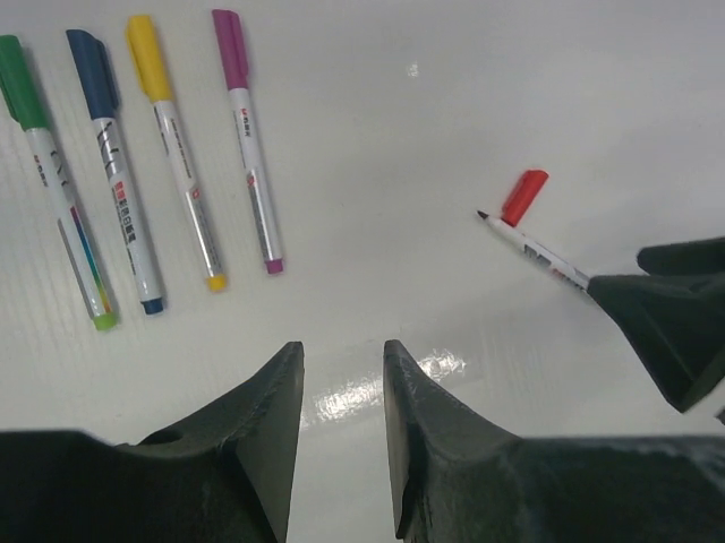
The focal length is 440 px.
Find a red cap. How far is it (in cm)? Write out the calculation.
Pixel: (532, 180)
Edge pixels: (505, 220), (539, 170)
Span in the image = sqrt((539 - 505)^2 + (220 - 170)^2) = 60 px
Real span ≈ 4.0 cm
Depth = focal length * real span / span in the image = 440 * 4.0 / 60 = 29.3 cm
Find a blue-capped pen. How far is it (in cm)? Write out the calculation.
Pixel: (88, 51)
Edge pixels: (83, 30), (160, 311)
Span in the image = sqrt((160 - 83)^2 + (311 - 30)^2) = 291 px
Real span ≈ 14.0 cm
Depth = focal length * real span / span in the image = 440 * 14.0 / 291 = 21.2 cm
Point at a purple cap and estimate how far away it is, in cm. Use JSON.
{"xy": [228, 25], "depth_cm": 22.6}
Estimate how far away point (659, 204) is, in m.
0.328
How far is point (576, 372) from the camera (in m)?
0.316
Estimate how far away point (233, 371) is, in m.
0.247
